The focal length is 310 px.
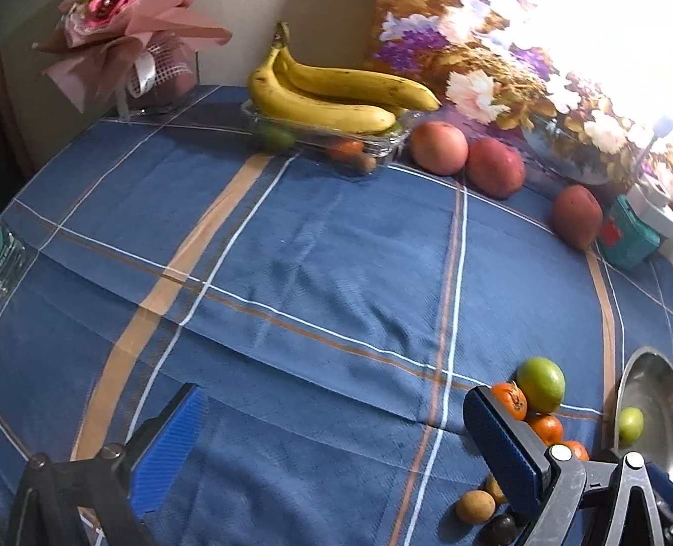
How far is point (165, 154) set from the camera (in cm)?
32.8

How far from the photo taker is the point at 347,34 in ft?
1.096

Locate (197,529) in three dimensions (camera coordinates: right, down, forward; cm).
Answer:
(-8.7, 15.7, 12.6)

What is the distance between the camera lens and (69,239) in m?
0.238

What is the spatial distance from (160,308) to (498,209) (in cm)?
36.3

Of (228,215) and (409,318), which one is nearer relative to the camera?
(409,318)

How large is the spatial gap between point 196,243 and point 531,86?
433 mm

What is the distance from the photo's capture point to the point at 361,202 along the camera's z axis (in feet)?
0.983

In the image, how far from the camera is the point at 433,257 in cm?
26.9

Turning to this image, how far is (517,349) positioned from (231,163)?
34.6 centimetres

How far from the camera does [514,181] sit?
31.2cm

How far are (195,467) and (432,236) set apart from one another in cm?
27.3

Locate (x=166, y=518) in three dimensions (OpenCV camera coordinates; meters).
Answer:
(-0.109, 0.154, 0.125)

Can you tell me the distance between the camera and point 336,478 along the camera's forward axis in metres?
0.160

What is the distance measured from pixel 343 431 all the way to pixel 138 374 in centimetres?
15.0

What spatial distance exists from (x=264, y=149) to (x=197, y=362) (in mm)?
254

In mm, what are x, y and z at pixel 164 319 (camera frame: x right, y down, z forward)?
(-131, 34, 207)

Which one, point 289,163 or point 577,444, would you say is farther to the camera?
point 289,163

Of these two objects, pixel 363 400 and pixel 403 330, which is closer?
pixel 363 400

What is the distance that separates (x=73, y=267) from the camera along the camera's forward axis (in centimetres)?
22.0

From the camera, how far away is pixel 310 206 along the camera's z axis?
0.288 metres
